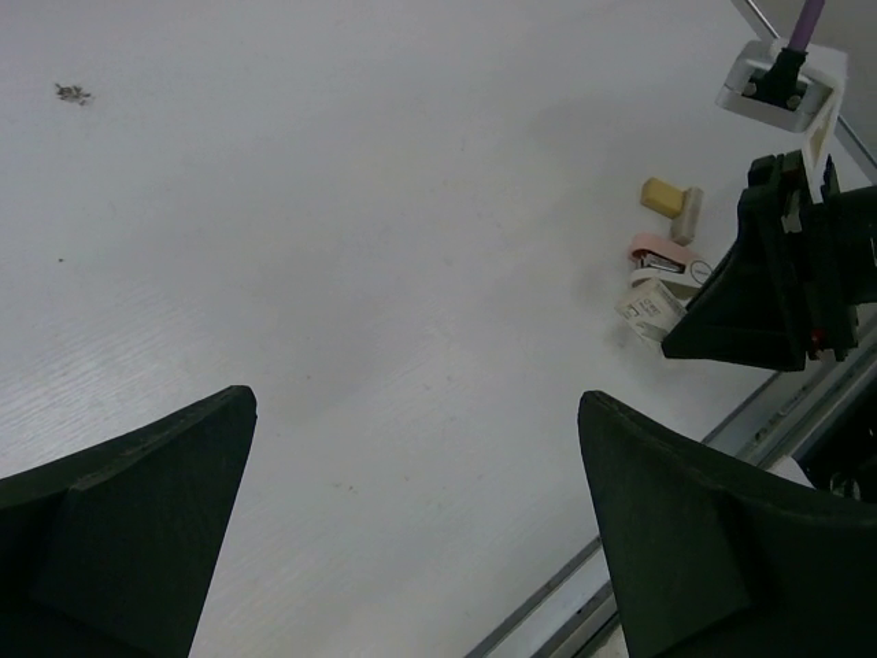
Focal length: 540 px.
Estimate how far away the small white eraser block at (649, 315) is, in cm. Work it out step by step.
True size ≈ 3.7 cm
Opposite edges: (634, 331), (671, 294)
Size in the image = √((671 - 634)² + (331 - 294)²) = 52 px
Depth = focal length · true size / size in the image = 540 · 3.7 / 52 = 38.4 cm
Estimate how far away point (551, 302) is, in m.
0.40
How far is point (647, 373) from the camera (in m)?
0.40
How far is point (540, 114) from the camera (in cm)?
44.7
